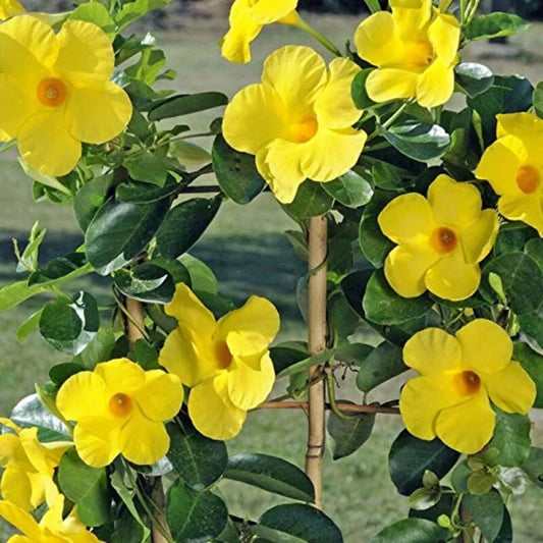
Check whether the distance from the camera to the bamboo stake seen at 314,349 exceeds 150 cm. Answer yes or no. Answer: No
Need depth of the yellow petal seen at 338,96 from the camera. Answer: Depth: 92.4 cm.
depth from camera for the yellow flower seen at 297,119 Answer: Estimated at 94.1 cm.
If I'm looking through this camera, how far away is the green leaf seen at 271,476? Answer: Around 103.4 cm.
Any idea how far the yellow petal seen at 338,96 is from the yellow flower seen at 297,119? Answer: roughly 2.8 cm
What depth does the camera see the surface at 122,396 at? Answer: Depth: 97.0 cm.
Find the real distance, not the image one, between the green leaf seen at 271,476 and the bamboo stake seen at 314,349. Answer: Somewhere around 7.6 cm.
